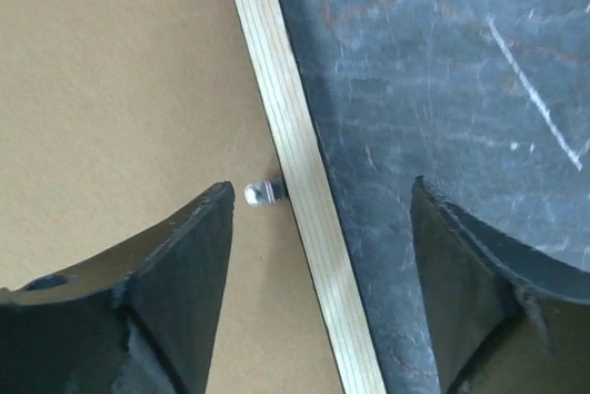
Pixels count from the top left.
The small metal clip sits 0.04 m from the gripper's fingertips.
